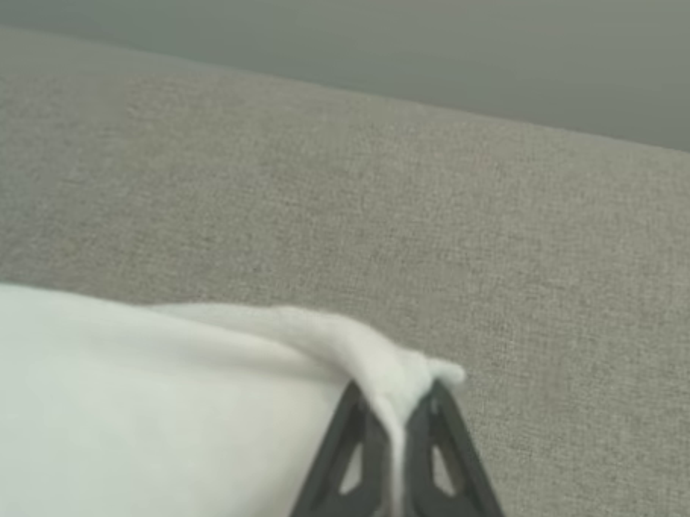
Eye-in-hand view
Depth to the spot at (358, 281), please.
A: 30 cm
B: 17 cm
A
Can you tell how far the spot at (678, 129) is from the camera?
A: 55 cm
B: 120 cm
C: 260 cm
A
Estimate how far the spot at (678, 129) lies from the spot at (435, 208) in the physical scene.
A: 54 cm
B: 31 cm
B
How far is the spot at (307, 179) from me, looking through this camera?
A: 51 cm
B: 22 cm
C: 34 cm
C
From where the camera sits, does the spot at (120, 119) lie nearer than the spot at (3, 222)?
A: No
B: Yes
A
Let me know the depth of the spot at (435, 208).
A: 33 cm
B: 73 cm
A
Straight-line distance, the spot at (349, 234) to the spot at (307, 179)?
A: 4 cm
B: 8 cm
A
